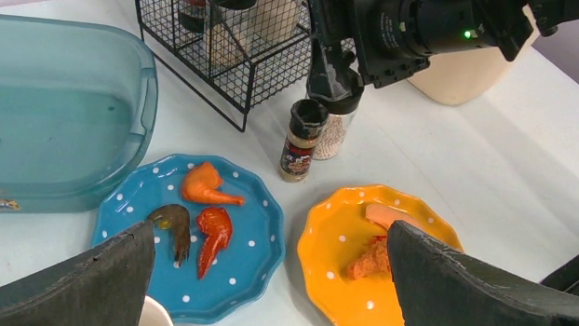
Does the gripper overshoot the black-lidded jar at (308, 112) with its fingertips when it advances 20 cm in its pointing direction? No.
As pictured, are the gripper fingers to the left or the right of the black-lidded jar? left
